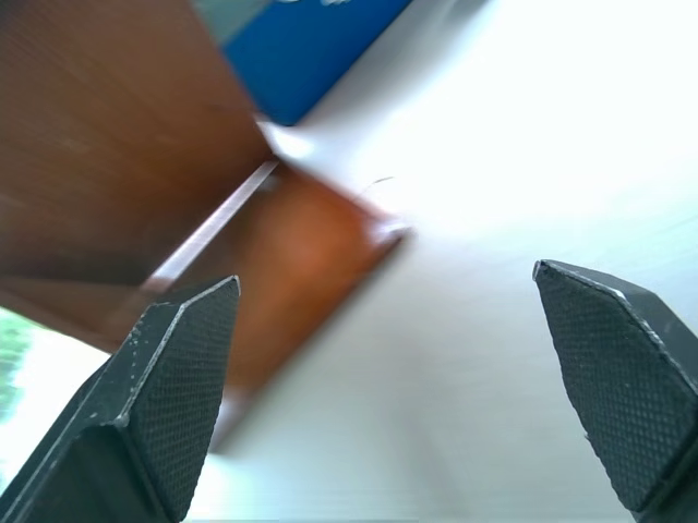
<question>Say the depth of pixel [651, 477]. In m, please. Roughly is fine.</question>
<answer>0.06 m.</answer>
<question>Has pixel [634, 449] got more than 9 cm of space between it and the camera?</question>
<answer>Nope.</answer>
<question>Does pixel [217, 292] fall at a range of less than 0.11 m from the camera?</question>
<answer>Yep.</answer>
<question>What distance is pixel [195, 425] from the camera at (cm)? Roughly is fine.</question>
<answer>7 cm.</answer>
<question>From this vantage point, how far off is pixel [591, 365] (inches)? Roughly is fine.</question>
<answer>3 in.</answer>
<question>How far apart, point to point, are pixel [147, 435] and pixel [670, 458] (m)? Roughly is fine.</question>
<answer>0.07 m.</answer>
